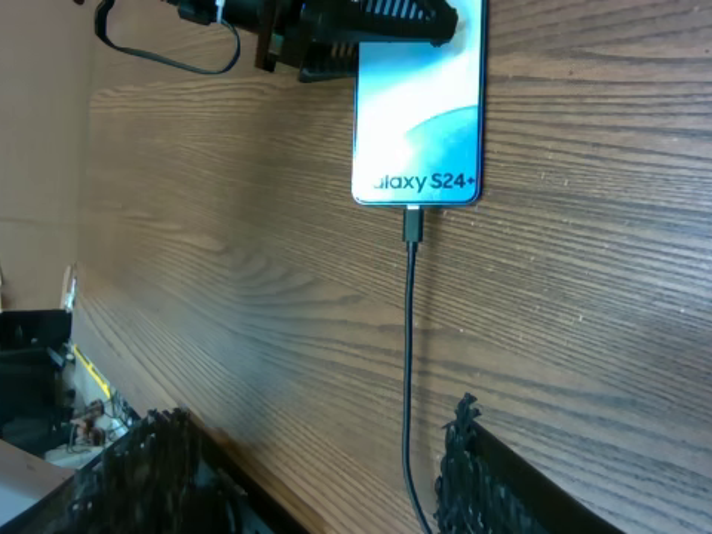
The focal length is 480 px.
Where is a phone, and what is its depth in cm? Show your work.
Location: (420, 80)
Edge pixels: (357, 100), (483, 103)
Apparent size = sqrt((483 - 357)**2 + (103 - 100)**2) = 126 px
Actual size ~ 7.7 cm
Depth = focal length * actual size / apparent size = 480 * 7.7 / 126 = 29.3 cm
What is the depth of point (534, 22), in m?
0.261
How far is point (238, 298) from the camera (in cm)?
47.0
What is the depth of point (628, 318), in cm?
22.9
